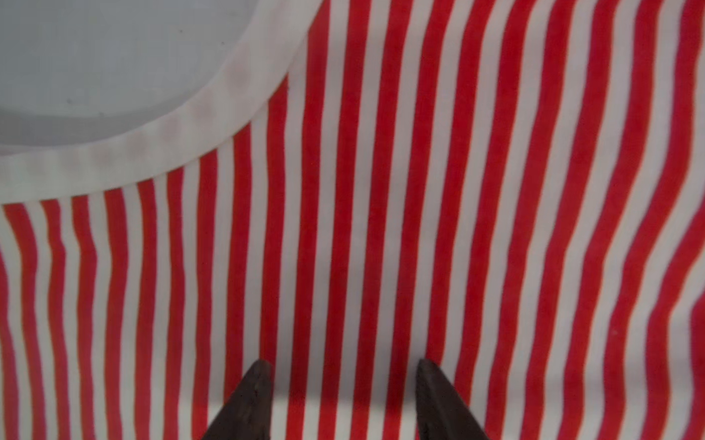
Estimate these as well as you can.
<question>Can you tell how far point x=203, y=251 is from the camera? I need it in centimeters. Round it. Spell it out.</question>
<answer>Ten centimetres</answer>
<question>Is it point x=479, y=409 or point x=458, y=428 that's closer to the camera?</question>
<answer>Point x=458, y=428</answer>
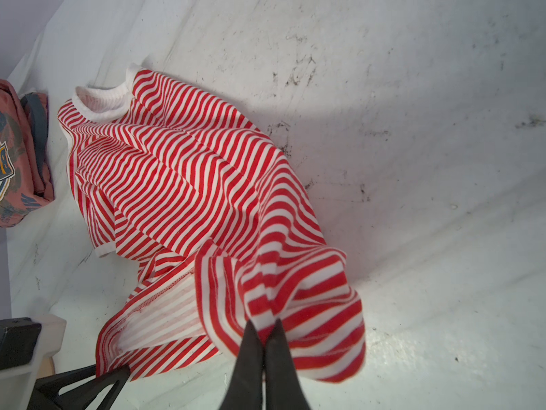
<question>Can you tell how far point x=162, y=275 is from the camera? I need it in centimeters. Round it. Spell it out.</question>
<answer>Twenty-five centimetres</answer>
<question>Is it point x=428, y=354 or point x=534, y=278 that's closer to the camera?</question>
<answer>Point x=534, y=278</answer>
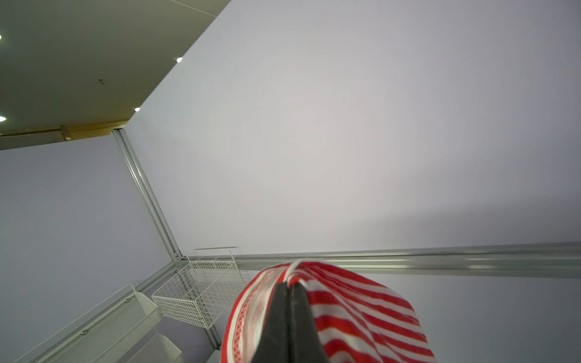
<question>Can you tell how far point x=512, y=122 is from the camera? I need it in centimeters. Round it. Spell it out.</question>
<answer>Twenty-six centimetres</answer>
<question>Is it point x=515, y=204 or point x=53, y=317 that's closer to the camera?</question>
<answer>Point x=515, y=204</answer>
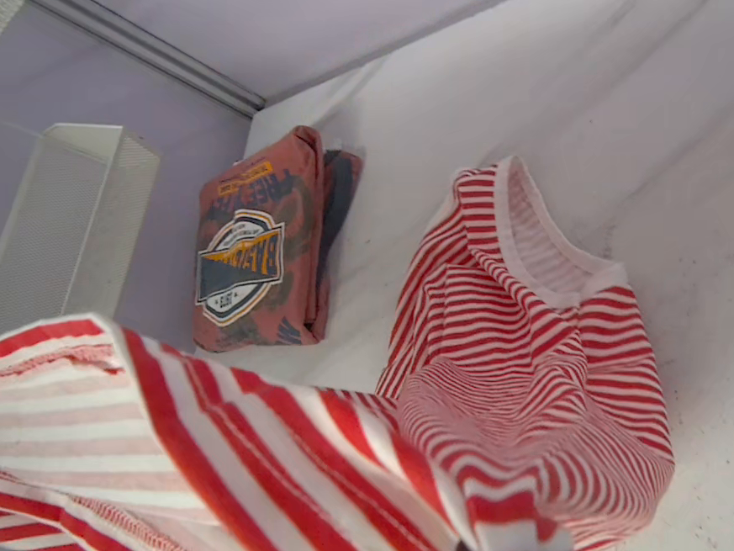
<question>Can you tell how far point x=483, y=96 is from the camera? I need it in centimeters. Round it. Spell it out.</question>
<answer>Fifty-three centimetres</answer>
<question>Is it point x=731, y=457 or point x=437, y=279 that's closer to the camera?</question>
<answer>Point x=731, y=457</answer>
